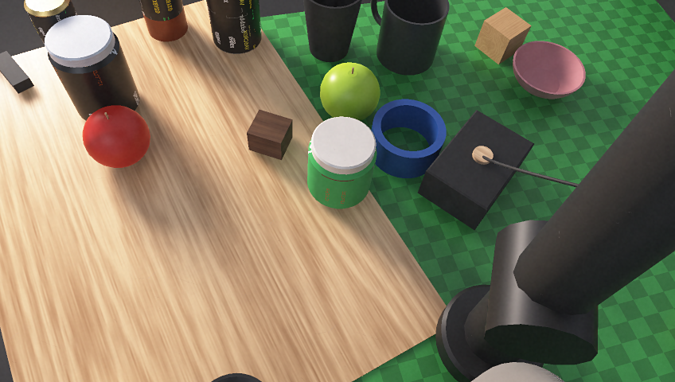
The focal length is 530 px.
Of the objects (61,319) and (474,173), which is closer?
(61,319)

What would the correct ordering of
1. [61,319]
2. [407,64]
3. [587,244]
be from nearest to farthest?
[587,244] → [61,319] → [407,64]

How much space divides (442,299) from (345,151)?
0.209 m

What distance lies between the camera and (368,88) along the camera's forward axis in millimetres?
695

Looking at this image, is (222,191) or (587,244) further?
(222,191)

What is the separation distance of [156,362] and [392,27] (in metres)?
0.527

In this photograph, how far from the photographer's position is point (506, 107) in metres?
0.784

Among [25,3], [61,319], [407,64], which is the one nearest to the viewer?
[61,319]

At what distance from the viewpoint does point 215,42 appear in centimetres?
79.6

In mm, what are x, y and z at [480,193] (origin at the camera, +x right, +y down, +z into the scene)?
(172, 3, 635)

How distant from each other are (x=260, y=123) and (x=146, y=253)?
215mm

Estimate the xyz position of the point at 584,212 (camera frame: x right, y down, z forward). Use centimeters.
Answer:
(15.2, 1.3, 32.5)

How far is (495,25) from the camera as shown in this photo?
31.49 inches

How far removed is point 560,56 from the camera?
2.672ft

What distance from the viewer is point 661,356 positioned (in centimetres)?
60.4

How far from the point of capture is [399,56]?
77.7 centimetres

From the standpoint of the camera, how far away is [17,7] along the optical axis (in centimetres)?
180.6

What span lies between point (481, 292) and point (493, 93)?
34.1 centimetres

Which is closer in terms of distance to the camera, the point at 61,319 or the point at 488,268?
the point at 61,319

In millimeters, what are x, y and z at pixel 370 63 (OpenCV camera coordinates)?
(51, -197, 812)

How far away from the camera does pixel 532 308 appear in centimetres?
41.1

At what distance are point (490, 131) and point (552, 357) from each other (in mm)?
323

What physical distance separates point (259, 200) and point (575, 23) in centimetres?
62.3
